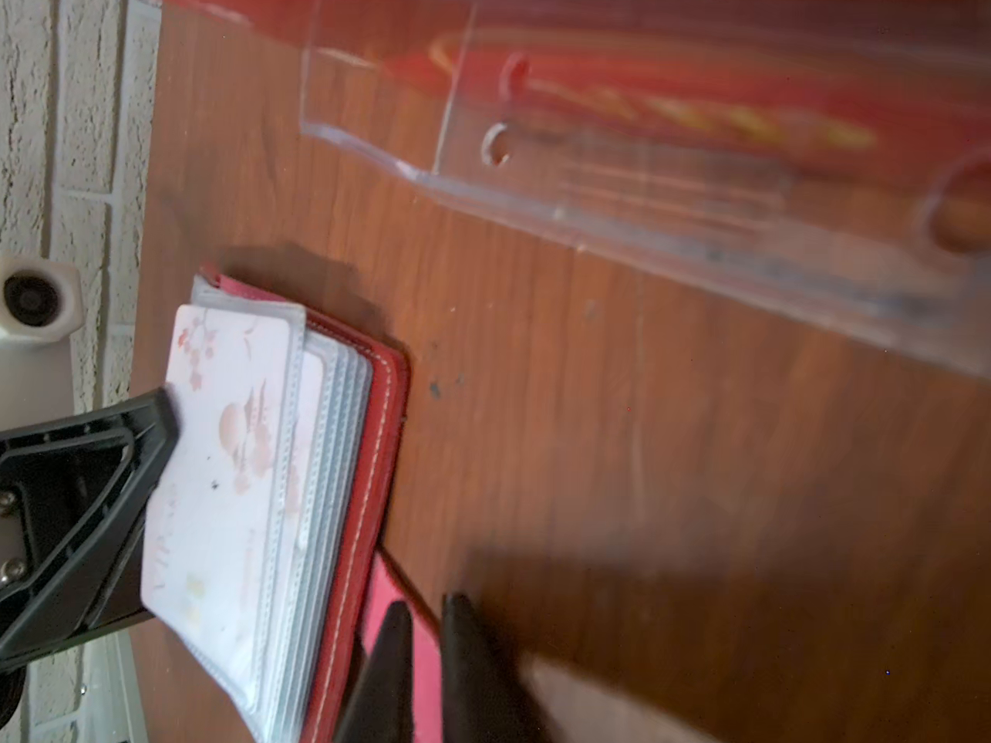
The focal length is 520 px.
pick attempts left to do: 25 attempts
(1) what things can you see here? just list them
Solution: card holder, clear plastic item, wooden surface, gripper, white brick wall
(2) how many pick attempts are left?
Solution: 25 attempts
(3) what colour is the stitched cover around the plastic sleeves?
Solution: the stitched cover is red.
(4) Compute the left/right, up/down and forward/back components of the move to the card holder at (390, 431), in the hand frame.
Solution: Left by 0.7 centimeters / up by 1.7 centimeters / forward by 3.2 centimeters
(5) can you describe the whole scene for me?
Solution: a card holder with clear plastic sleeves lies open on a brown wood-grain surface, with a pale printed card in its front sleeve. a clear plastic piece with holes and something red behind it runs along the top, and dark gripper parts show at the left and bottom. there's a white brick-patterned wall on the left side.
